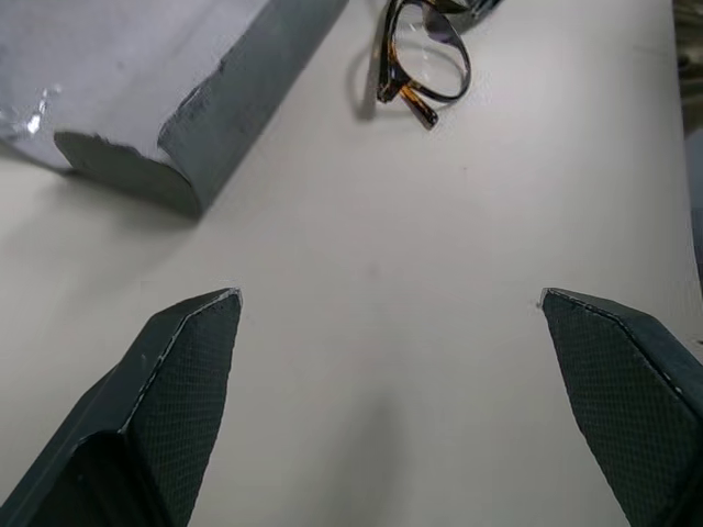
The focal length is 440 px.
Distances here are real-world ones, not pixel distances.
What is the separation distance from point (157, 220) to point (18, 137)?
0.246ft

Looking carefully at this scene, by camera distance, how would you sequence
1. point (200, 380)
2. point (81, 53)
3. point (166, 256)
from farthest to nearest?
point (81, 53) > point (166, 256) > point (200, 380)

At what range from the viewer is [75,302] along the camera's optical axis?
0.15 m

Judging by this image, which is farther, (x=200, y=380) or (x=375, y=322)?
(x=375, y=322)

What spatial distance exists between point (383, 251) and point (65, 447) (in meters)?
0.12

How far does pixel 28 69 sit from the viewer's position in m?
0.20

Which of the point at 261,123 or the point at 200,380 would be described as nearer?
the point at 200,380

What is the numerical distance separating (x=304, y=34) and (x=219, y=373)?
169 mm

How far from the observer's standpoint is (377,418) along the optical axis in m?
0.13

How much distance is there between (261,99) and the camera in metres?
0.18

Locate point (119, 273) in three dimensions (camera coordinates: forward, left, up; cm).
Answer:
(15.6, 8.4, -0.3)

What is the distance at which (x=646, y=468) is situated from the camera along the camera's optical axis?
0.07 metres

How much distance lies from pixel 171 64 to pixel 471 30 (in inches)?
6.06

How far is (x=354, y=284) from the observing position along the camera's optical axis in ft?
0.51

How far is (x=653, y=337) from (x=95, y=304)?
15.9cm

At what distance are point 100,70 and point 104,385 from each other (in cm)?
19.9

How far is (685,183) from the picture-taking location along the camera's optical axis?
0.18 metres

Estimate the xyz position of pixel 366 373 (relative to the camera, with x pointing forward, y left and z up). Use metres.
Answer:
(0.137, -0.005, -0.034)

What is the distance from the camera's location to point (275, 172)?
18.0 cm

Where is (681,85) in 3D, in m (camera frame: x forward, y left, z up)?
(0.213, -0.164, 0.091)

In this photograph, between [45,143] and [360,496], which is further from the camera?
[45,143]

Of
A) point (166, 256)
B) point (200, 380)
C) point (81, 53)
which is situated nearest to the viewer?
point (200, 380)

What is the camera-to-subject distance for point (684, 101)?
0.21 meters
